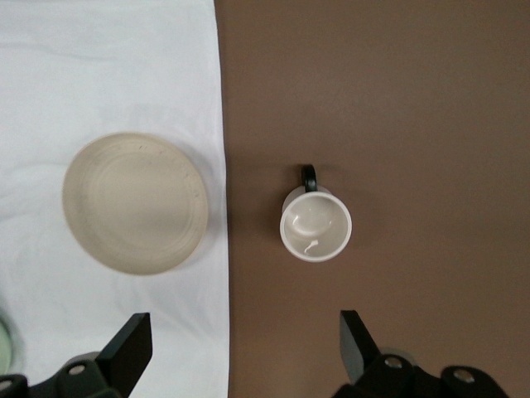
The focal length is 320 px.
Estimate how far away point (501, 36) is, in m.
0.44
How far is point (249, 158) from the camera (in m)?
0.49
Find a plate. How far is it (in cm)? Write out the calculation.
Position in the image: (135, 201)
Edges: (63, 203), (207, 203)
Size in the image = 207 - 63 = 144 px
True size ≈ 22.4 cm
Depth = focal length · true size / size in the image = 320 · 22.4 / 144 = 49.8 cm
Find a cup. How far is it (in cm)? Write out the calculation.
Position in the image: (315, 224)
Edges: (289, 194), (338, 254)
Size in the image = √((338 - 289)² + (254 - 194)²) = 77 px
True size ≈ 11.3 cm
Depth = focal length · true size / size in the image = 320 · 11.3 / 77 = 47.0 cm
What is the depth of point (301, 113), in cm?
47.4
